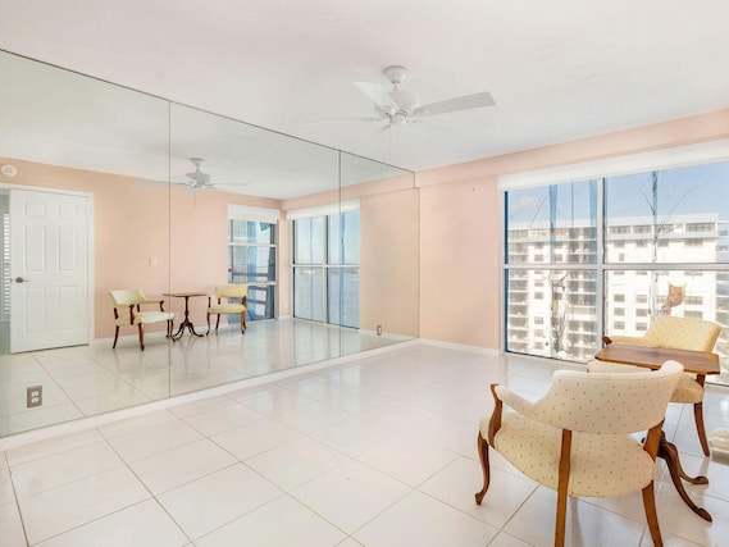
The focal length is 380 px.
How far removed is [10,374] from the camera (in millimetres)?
2843

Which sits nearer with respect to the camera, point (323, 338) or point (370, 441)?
point (370, 441)

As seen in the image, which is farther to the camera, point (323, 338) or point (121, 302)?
point (323, 338)

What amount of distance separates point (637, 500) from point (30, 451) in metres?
3.84

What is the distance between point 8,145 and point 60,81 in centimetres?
62

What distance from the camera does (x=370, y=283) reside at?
5434mm

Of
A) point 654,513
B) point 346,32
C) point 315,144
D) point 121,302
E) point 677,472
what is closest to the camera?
point 654,513

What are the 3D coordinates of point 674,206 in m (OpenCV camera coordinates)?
(3.29, -0.71, 3.90)

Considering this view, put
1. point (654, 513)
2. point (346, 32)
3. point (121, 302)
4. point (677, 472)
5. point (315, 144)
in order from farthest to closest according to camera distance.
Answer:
point (315, 144) → point (121, 302) → point (346, 32) → point (677, 472) → point (654, 513)

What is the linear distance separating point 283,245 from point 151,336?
1.55 m

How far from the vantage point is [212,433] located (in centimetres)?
294

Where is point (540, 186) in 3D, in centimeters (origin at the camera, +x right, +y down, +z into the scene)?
(226, -112, 480)

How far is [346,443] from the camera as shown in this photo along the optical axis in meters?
2.74

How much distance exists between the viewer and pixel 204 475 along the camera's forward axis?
7.76 feet

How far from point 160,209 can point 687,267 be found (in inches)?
203

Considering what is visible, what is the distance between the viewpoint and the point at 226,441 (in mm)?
2806

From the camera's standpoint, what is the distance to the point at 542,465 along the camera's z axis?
5.37ft

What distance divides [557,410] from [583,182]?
388cm

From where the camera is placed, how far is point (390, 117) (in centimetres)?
300

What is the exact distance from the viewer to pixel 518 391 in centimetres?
376

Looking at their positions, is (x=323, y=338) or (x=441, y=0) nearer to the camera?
(x=441, y=0)

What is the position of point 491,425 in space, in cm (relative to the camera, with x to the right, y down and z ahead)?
(64, 76, 188)

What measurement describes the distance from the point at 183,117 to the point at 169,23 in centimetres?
121
